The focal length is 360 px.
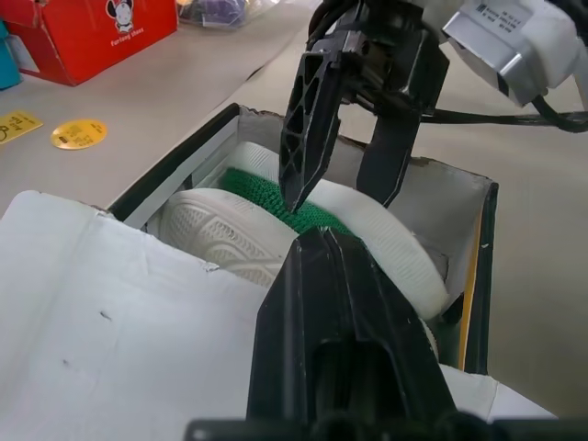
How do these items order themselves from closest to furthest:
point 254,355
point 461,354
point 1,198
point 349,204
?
point 254,355, point 461,354, point 349,204, point 1,198

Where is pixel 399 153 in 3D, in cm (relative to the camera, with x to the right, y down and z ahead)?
(5.6, -3.6, 19.2)

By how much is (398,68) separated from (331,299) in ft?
0.432

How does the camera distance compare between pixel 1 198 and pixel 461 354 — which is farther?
pixel 1 198

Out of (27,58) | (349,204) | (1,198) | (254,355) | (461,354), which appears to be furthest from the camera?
(27,58)

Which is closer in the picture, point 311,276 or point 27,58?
point 311,276

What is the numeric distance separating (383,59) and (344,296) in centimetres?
13.3

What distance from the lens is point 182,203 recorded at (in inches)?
6.67

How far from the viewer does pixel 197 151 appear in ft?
0.646

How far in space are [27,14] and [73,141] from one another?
0.441 ft

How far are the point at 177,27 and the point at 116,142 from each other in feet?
0.897

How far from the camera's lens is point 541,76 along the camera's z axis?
14.0cm

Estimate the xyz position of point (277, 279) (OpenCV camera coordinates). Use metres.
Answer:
(-0.003, 0.012, 0.075)

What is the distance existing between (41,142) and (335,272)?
1.061ft

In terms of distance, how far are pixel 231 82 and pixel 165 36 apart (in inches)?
6.08

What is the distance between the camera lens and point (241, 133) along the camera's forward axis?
0.232 meters

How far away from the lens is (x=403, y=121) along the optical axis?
19.0cm

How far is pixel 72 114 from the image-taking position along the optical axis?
1.081 feet

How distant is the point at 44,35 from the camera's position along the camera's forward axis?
0.334 meters

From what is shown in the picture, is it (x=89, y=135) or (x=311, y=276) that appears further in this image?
(x=89, y=135)

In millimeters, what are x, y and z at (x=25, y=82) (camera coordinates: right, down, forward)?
(-277, -144, 369)

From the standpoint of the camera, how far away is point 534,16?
13.0cm

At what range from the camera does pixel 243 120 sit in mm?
228
